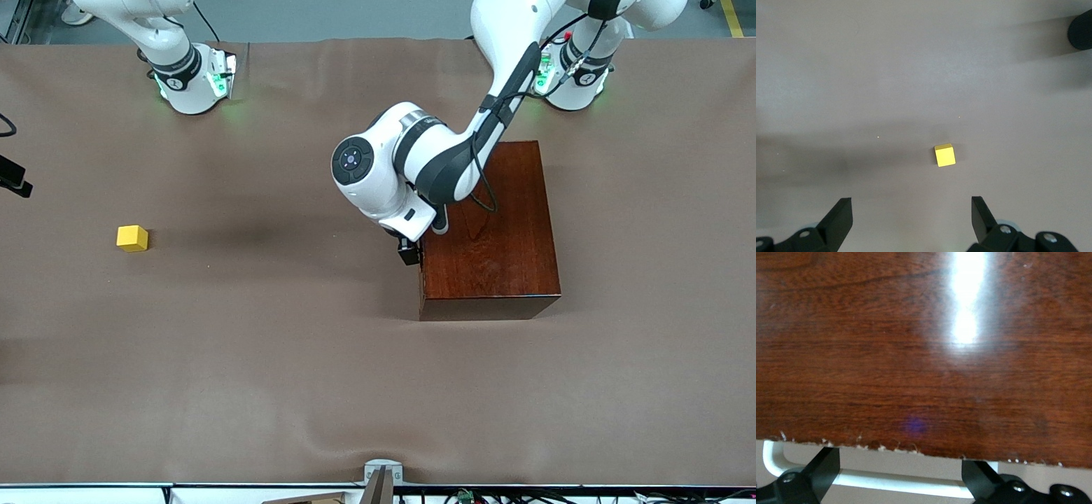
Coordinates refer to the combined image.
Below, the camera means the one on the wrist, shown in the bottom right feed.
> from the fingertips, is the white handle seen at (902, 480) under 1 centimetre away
no
